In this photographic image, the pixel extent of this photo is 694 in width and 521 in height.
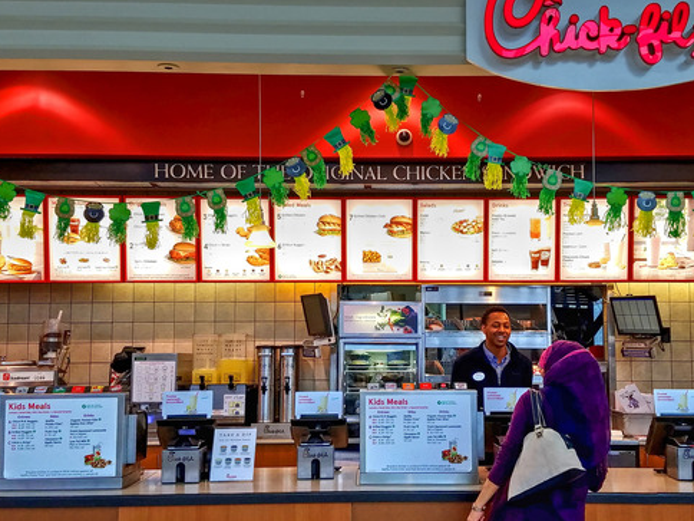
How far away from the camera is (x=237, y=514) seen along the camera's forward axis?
4.21 metres

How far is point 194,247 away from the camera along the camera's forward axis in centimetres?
727

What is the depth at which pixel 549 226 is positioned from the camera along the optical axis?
718cm

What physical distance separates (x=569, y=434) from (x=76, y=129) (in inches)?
176

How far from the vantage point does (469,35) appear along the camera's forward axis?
4.34 metres

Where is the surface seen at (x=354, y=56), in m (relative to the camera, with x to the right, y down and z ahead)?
(0.04, -0.92, 4.42)

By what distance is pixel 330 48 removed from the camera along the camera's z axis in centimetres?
441

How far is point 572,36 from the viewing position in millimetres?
4258

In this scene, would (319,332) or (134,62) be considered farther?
(319,332)

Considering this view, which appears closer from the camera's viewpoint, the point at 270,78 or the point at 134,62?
the point at 134,62

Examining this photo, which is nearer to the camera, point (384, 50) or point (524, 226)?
point (384, 50)

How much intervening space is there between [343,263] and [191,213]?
6.99 feet

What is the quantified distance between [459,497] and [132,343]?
429 centimetres

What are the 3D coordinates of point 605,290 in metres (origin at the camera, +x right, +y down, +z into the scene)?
(2.00, 0.23, 7.51)

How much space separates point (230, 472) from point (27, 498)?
867 mm

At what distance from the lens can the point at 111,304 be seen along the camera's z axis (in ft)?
25.8

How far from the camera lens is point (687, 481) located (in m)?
4.45

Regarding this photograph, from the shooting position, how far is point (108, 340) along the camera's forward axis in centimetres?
786

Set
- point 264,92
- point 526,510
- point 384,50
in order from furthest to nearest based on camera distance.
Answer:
point 264,92 > point 384,50 > point 526,510

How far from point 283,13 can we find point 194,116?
2559 millimetres

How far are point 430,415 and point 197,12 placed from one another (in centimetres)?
209

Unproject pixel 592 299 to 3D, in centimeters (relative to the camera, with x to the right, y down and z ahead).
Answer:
(189, 30, 750)

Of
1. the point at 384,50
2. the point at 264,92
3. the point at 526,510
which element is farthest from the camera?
the point at 264,92
